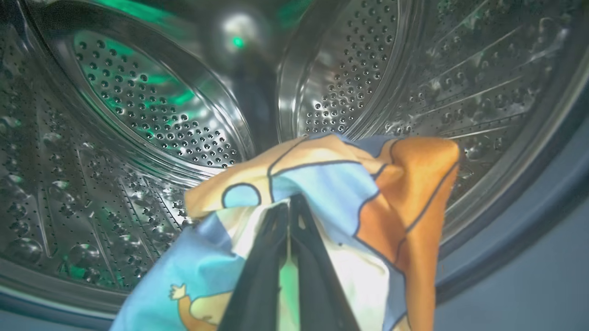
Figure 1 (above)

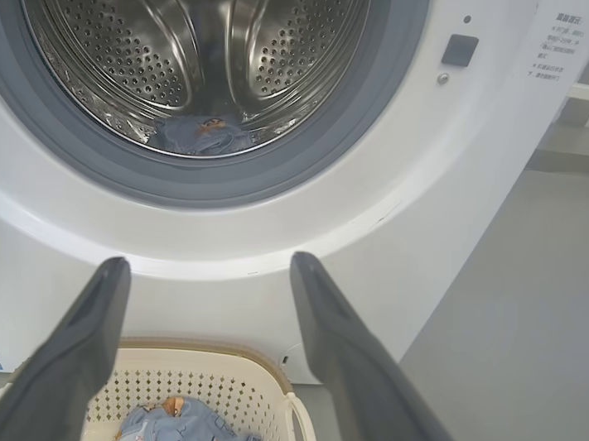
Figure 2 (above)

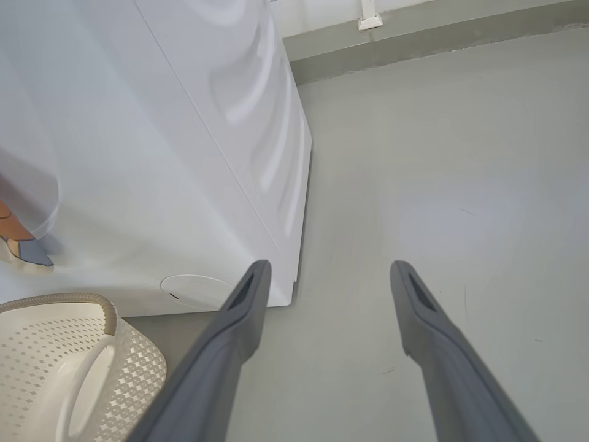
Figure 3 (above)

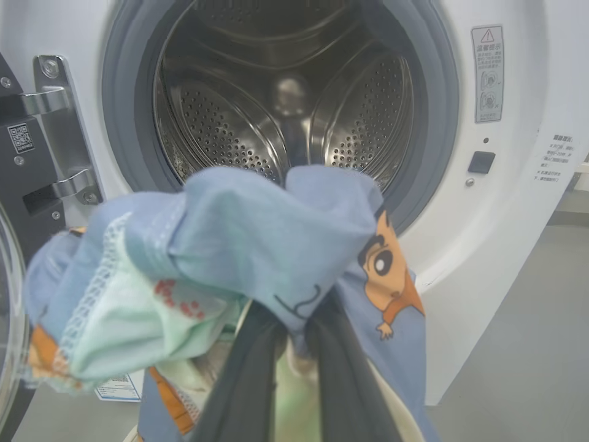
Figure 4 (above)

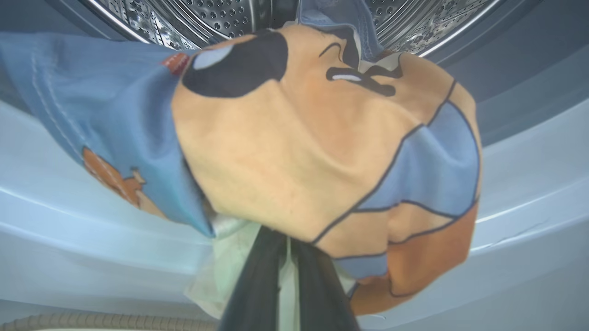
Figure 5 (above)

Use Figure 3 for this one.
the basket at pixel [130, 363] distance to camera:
356 millimeters
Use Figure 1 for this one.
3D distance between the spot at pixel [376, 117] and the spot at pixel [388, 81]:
54 millimeters
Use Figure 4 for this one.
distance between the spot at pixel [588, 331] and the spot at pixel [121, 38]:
1017 millimeters
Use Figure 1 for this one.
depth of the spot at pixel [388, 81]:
315 millimeters
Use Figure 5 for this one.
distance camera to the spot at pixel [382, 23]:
341 millimeters
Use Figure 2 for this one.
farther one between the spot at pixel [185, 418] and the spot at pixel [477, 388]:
the spot at pixel [477, 388]
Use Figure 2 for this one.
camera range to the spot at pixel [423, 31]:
306 millimeters
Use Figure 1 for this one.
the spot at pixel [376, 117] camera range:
343 millimeters
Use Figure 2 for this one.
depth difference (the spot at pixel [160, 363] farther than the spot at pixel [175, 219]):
62 millimeters
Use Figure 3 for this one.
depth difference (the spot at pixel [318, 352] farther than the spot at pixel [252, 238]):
52 millimeters
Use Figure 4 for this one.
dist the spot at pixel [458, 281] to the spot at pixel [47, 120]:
432 millimeters
